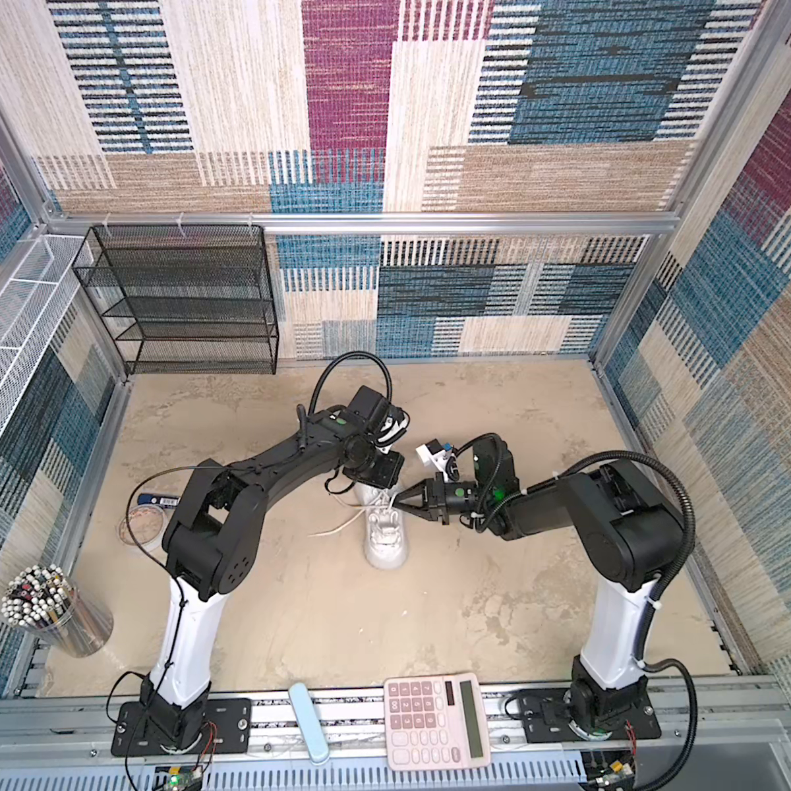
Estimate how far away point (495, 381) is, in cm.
118.8
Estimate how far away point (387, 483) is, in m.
0.838
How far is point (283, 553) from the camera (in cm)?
92.7
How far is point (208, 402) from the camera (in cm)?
116.0
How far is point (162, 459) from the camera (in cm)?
106.5
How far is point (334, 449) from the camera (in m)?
0.684
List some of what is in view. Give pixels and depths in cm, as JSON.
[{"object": "pink calculator", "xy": [447, 710], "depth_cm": 74.0}]
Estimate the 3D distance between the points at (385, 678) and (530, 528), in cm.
33.1
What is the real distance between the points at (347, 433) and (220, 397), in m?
0.547
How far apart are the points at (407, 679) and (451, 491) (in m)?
0.306
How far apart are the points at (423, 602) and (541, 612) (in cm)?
20.0
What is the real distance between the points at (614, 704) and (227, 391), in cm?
92.1
